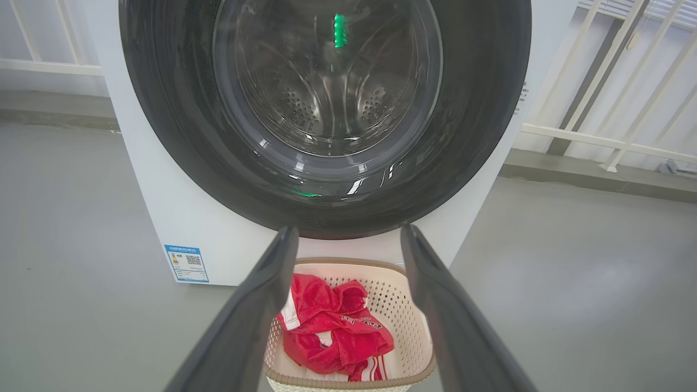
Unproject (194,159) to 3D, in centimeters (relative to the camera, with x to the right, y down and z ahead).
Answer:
(-23.5, -7.5, 38.9)

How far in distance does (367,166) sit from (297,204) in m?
0.14

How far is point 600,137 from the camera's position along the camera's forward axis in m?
1.48

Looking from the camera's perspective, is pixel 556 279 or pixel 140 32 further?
pixel 556 279

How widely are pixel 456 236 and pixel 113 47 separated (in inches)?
24.97

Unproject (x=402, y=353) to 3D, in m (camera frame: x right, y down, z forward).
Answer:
(0.104, 0.291, 0.536)

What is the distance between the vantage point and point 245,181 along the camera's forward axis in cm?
41.6

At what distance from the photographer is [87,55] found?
3.644ft

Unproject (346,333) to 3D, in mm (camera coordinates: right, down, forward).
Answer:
(-10, 217, 464)

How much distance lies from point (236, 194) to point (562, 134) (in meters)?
1.82

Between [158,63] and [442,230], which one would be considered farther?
[442,230]

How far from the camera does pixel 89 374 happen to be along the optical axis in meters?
0.45

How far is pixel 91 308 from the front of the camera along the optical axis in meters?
0.55

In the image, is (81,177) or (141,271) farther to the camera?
(81,177)

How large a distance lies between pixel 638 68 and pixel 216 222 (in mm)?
2107

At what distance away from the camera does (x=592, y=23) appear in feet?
3.96

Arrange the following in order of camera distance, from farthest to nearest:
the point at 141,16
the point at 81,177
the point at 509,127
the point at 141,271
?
the point at 81,177 → the point at 141,271 → the point at 509,127 → the point at 141,16

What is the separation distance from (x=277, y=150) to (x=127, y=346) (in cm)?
49.2

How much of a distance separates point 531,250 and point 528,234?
10.6cm

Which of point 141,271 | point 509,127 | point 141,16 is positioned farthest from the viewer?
point 141,271

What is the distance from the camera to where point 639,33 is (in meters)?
1.25

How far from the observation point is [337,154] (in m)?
0.46

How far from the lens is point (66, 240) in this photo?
2.233 feet
